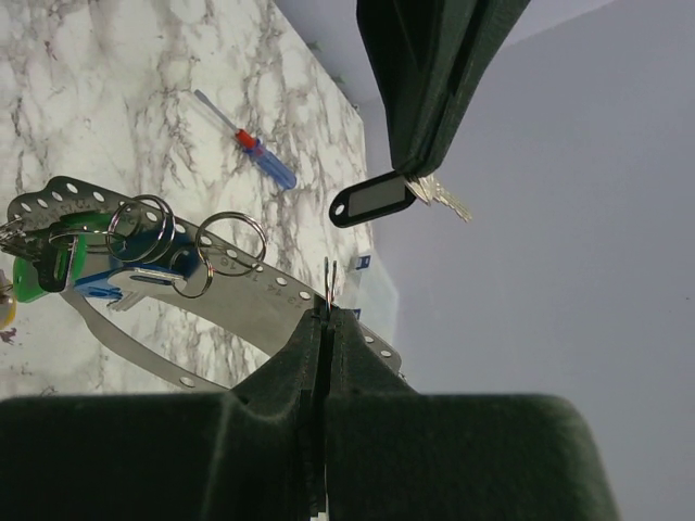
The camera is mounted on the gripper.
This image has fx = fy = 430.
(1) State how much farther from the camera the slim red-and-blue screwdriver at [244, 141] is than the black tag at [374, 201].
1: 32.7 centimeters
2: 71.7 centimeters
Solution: 1
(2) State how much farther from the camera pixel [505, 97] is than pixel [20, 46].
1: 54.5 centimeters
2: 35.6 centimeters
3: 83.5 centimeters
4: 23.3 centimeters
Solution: 1
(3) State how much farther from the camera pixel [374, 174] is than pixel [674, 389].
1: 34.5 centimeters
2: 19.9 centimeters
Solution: 1
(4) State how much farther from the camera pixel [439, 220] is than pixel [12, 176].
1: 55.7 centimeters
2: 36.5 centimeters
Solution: 1
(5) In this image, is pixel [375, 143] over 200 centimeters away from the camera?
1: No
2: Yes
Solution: 1
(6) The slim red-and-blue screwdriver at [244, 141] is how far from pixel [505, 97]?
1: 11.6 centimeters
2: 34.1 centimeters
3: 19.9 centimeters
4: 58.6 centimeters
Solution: 4
